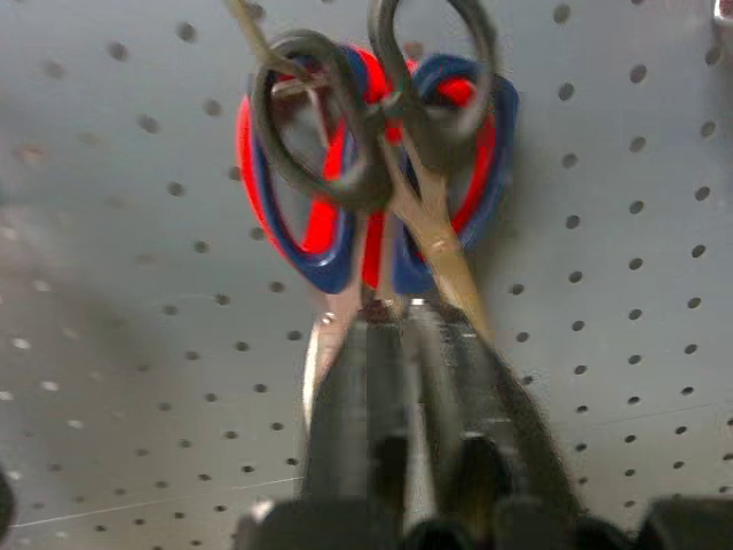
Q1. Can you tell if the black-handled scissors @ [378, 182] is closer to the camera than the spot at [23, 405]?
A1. yes

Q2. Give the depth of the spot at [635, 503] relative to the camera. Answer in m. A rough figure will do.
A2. around 0.27 m

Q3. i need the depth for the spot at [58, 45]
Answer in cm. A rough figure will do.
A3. around 15 cm

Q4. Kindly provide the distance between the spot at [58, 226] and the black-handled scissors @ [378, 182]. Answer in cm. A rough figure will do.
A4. around 14 cm

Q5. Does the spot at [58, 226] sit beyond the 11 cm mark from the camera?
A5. yes

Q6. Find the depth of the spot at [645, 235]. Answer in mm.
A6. around 190 mm

